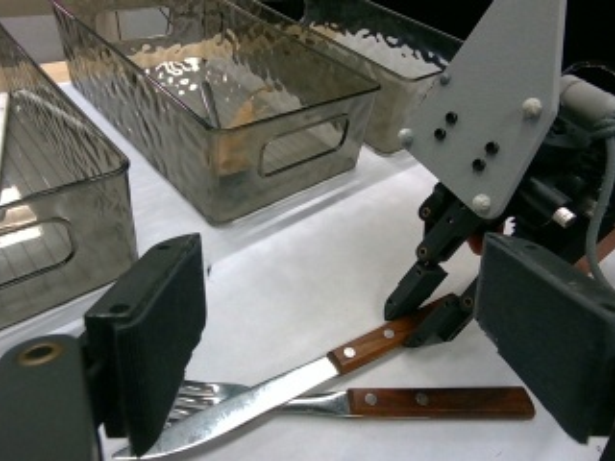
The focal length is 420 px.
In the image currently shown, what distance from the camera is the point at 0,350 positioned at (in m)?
0.203

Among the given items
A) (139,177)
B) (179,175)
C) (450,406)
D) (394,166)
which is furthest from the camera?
(394,166)

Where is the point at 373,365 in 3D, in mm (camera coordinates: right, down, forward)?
(36, 74, 228)

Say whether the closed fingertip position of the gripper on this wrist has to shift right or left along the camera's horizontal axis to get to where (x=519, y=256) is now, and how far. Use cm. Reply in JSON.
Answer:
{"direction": "right", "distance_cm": 3.4}

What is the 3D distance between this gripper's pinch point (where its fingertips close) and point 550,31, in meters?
0.097

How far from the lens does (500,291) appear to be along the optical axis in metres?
0.091

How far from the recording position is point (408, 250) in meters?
0.302

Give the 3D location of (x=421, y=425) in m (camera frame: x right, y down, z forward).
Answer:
(0.057, 0.098, 0.208)

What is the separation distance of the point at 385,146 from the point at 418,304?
186 millimetres

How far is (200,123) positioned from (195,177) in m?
0.048

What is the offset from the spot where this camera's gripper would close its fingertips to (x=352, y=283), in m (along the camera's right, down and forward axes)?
(0.019, 0.027, 0.157)

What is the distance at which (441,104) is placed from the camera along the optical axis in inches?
6.42

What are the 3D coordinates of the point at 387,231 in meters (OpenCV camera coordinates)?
(0.060, 0.001, 0.314)

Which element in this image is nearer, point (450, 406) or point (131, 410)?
point (131, 410)

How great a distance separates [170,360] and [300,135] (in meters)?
0.330

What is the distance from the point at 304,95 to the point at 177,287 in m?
0.333

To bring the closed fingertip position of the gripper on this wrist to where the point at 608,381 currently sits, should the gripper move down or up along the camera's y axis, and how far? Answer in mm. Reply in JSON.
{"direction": "down", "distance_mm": 17}

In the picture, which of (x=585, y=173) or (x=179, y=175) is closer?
(x=585, y=173)

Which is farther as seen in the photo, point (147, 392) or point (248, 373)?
point (248, 373)

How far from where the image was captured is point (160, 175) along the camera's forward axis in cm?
32.2

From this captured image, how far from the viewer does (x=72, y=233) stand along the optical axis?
0.201 metres

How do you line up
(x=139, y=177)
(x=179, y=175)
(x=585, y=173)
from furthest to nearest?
(x=139, y=177), (x=179, y=175), (x=585, y=173)

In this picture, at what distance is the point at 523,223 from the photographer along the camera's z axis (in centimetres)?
18.6

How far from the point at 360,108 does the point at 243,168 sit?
4.27 inches

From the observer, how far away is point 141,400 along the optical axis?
7.0 centimetres

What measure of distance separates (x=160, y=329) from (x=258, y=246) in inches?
8.18

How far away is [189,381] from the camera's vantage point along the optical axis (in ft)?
0.664
